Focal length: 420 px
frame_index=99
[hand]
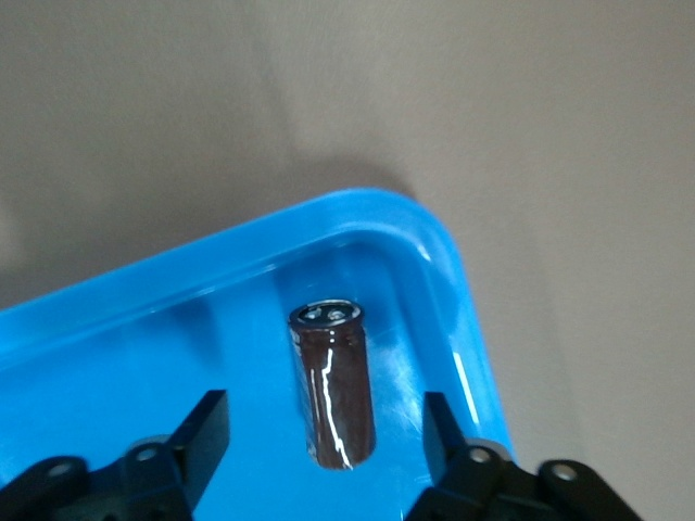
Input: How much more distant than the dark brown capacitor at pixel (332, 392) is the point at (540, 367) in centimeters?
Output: 3.4 cm farther.
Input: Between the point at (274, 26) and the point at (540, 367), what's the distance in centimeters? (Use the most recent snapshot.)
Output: About 18.0 cm apart.
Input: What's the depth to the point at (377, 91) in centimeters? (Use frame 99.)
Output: The point at (377, 91) sits about 15.7 cm away.
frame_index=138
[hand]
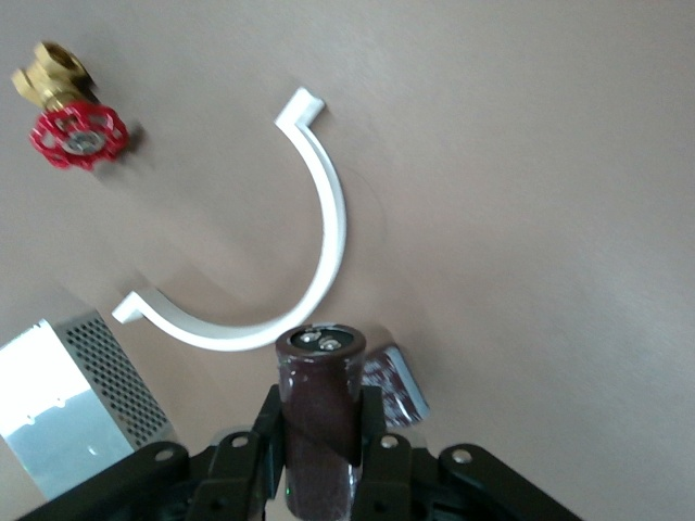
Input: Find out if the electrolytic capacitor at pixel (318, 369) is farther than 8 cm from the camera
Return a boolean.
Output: true
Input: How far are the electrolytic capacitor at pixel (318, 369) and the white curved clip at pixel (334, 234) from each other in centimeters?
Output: Estimated: 12.7 cm.
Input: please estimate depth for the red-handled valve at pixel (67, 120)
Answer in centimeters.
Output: It's roughly 23.9 cm from the lens.
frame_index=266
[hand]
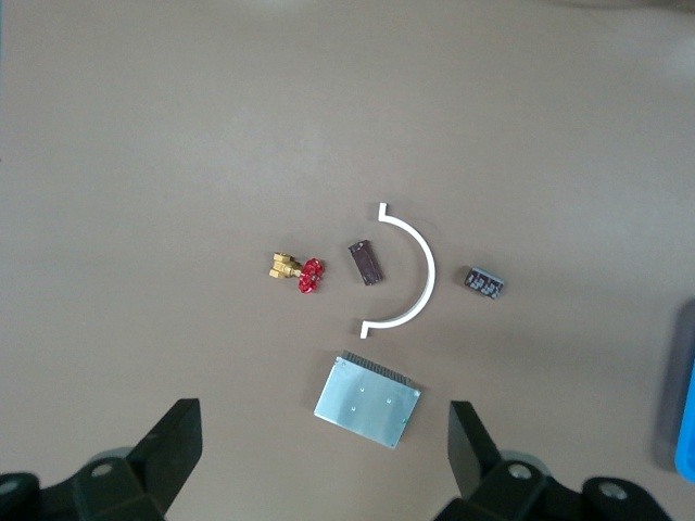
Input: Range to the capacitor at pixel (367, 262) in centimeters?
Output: Around 60.5 cm.
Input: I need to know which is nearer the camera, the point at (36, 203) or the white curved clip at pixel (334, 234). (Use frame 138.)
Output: The white curved clip at pixel (334, 234) is nearer.
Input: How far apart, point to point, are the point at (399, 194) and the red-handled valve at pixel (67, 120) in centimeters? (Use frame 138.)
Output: My estimate is 19.7 cm.
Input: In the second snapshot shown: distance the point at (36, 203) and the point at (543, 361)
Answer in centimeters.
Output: 36.8 cm
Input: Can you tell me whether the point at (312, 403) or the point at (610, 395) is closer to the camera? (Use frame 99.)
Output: The point at (312, 403) is the nearer one.
